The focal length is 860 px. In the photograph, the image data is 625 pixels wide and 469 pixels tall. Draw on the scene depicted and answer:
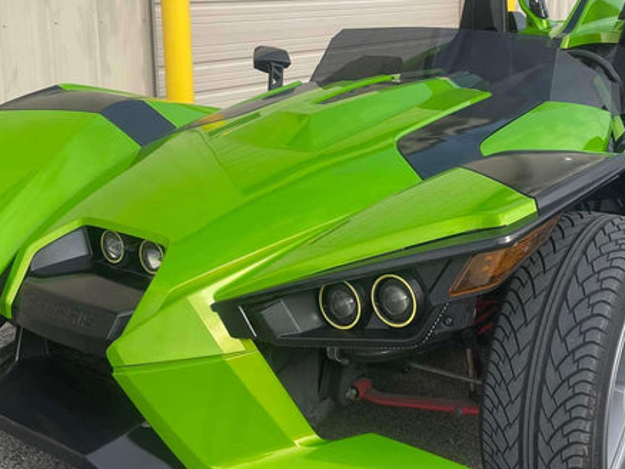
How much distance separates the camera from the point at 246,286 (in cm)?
175

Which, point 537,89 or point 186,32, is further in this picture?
point 186,32

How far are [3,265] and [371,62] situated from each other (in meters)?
1.51

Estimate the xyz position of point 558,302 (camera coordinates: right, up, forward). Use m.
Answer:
(0.51, -0.14, 1.78)

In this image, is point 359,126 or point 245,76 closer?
point 359,126

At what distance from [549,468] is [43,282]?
122 centimetres

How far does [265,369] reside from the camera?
5.72 feet

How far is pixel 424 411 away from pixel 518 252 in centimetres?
93

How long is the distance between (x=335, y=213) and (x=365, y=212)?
9cm

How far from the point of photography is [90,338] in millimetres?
1852

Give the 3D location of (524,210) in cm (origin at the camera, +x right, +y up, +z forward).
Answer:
(42, 5, 170)

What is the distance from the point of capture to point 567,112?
2582 mm

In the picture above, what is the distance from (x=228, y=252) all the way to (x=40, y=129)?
1.19 meters

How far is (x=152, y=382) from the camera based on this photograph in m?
1.73

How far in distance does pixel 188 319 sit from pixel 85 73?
14.0ft

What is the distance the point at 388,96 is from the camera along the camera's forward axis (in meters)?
2.70

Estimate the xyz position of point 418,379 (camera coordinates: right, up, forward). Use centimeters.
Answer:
(33, -45, 270)

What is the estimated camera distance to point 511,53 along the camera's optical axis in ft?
9.36

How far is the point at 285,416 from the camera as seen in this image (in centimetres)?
176

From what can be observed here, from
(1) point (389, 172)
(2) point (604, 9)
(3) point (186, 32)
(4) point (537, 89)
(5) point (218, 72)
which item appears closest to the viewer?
(1) point (389, 172)

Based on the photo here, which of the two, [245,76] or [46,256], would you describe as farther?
[245,76]

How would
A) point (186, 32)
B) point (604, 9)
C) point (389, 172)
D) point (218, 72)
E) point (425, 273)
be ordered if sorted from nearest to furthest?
1. point (425, 273)
2. point (389, 172)
3. point (604, 9)
4. point (186, 32)
5. point (218, 72)

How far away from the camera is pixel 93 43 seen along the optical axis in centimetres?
565
